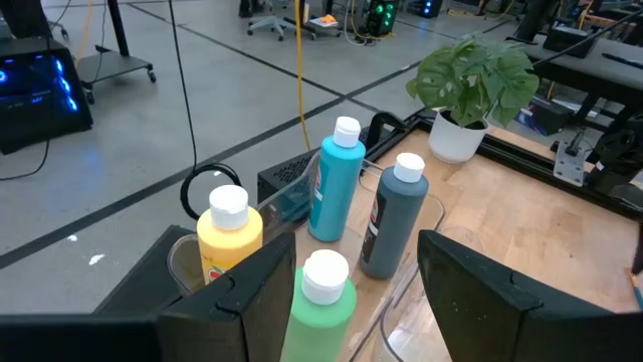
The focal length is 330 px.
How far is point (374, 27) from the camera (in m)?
4.72
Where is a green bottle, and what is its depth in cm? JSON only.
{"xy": [325, 300], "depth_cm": 20.1}
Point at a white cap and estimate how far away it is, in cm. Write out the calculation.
Position in the image: (327, 264)
Edges: (315, 303), (332, 251)
Apparent size = sqrt((332 - 315)**2 + (303 - 251)**2) = 55 px
True size ~ 3.4 cm
Distance = focal length * true size / apparent size = 330 * 3.4 / 55 = 20.4 cm
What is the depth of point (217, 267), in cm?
25.0
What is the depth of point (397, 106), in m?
2.91
